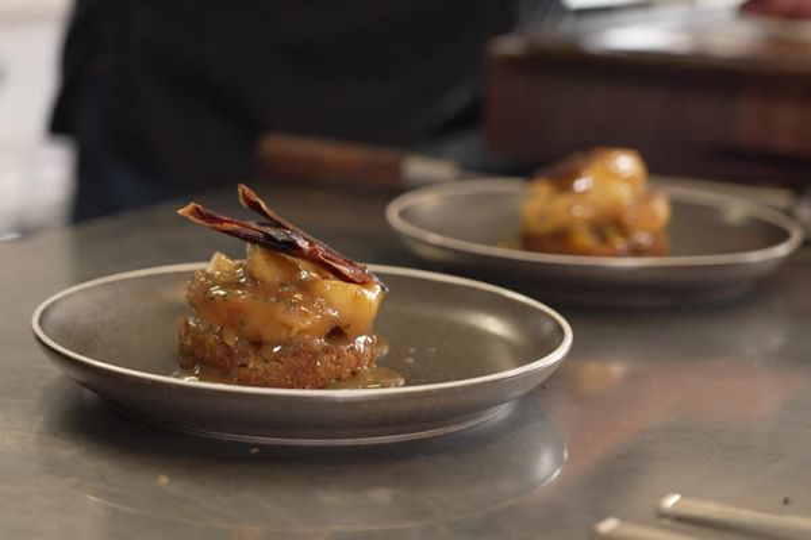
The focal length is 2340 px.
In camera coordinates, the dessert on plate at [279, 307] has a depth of 93 centimetres.
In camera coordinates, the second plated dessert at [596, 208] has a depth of 120 centimetres.
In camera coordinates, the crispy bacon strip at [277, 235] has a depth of 93 centimetres.
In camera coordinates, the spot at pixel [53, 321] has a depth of 98 centimetres.
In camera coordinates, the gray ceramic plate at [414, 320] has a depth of 107 centimetres.
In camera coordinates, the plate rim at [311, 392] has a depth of 87 centimetres.
